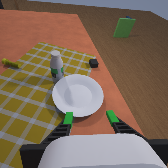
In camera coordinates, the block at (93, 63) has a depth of 47.9 cm.
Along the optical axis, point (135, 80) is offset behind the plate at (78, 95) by 120.9 cm.
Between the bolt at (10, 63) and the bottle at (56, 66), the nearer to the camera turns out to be the bottle.
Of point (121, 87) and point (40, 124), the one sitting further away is point (121, 87).
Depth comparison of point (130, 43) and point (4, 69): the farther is point (130, 43).
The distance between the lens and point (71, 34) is 69.2 cm.
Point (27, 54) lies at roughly 49.8 cm from the camera.
